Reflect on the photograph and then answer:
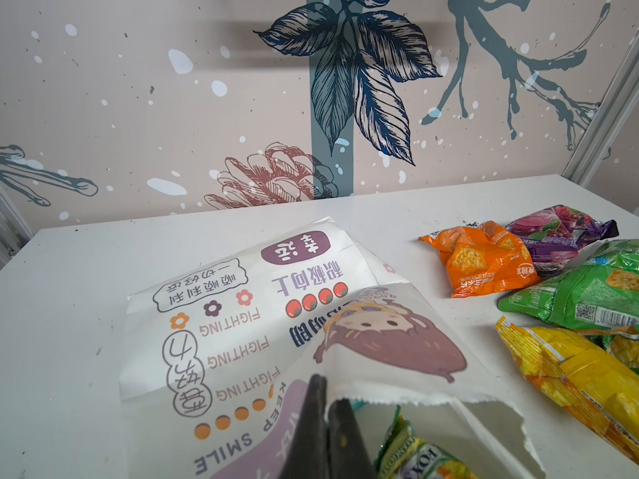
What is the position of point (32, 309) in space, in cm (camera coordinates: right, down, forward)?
(-37.4, 8.6, 35.9)

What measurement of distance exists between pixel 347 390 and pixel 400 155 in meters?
0.554

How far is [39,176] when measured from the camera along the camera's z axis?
45.8 cm

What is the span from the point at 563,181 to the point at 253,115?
0.711m

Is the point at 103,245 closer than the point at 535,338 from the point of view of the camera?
No

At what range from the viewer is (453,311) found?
0.350 metres

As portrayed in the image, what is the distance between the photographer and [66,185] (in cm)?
47.4

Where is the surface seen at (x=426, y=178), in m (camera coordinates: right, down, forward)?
(0.245, -0.132, 0.608)

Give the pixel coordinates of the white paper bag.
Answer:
(232, 323)

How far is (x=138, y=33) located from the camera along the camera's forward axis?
383mm

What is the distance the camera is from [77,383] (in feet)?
0.947

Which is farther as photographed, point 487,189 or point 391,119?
point 487,189

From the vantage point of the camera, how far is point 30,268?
41.6 cm

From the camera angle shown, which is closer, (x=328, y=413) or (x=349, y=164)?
(x=328, y=413)

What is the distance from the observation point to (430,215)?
518 mm

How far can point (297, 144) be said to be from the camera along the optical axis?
0.515 metres

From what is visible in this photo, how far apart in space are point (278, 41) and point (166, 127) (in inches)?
9.03

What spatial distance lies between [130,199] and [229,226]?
0.195 m
